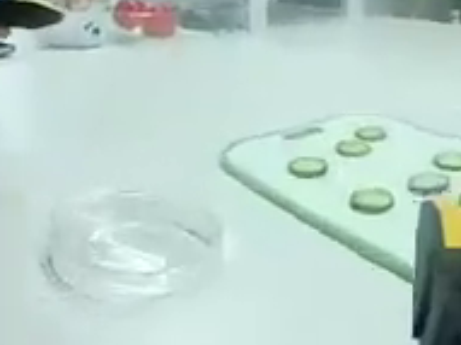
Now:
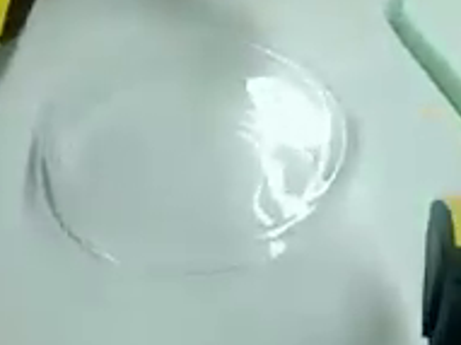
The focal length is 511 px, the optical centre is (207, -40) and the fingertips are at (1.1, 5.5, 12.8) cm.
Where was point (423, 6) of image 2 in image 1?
[241, 154]
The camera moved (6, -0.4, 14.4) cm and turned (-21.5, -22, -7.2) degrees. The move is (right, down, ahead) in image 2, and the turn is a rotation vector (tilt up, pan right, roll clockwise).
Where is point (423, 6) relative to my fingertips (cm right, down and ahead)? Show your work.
In image 1: (241, 154)
Lens distortion: too large to triangulate
Estimated depth: about 26.4 cm
Right of the camera: about 11.9 cm
Down from the camera: about 2.5 cm
From the fingertips = (right, down, depth) - fingertips = (11.9, 2.5, 26.4) - (1.1, 5.5, 12.8) = (10.8, -3.0, 13.6) cm
Would closing now pinch that exact spot? no
